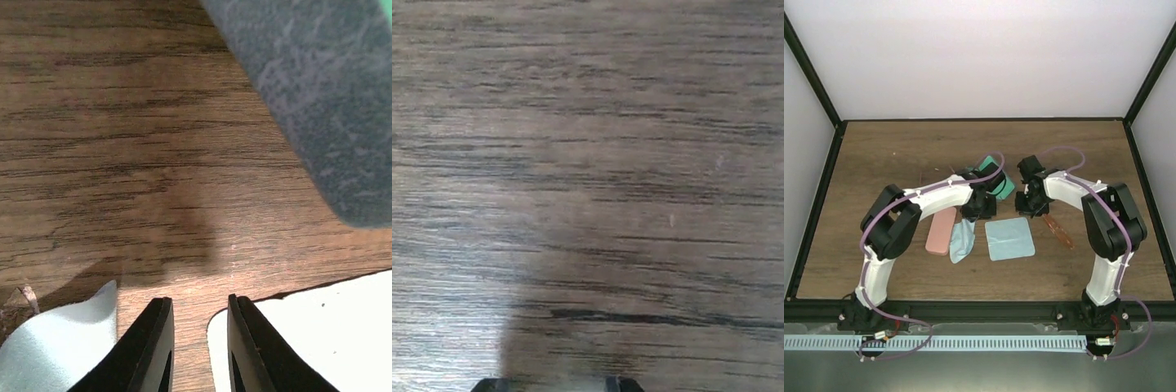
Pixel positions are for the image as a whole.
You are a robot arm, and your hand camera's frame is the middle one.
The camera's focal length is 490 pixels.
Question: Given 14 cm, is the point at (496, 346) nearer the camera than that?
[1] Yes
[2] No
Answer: 1

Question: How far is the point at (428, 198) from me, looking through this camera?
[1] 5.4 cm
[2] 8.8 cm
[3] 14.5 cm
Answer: 2

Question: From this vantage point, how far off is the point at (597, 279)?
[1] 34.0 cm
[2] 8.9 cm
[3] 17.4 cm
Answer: 2

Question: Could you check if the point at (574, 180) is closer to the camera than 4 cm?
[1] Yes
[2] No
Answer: 2

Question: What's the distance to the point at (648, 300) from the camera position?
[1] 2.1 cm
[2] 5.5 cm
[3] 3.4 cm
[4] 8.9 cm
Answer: 4

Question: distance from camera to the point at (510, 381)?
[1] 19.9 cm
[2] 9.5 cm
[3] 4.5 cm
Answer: 2

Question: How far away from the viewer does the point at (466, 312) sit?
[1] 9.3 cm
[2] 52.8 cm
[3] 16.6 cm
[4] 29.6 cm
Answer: 1

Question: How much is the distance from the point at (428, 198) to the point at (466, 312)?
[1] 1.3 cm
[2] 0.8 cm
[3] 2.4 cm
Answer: 3

